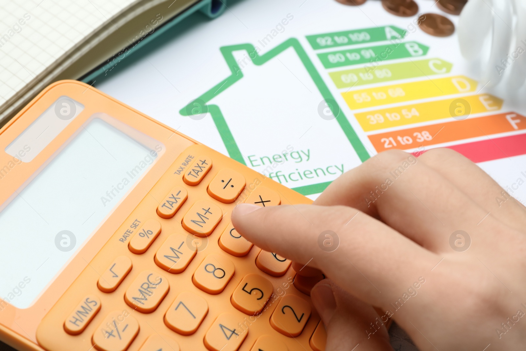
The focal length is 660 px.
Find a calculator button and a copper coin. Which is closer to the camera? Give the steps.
Calculator button: pixel (186, 313), depth ≈ 22.0 cm
Copper coin: pixel (436, 24), depth ≈ 32.2 cm
Compare the depths: 22.0 < 32.2
Closer to the camera: calculator button
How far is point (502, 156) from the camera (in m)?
0.282
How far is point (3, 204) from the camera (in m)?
0.233
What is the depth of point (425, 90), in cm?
30.1
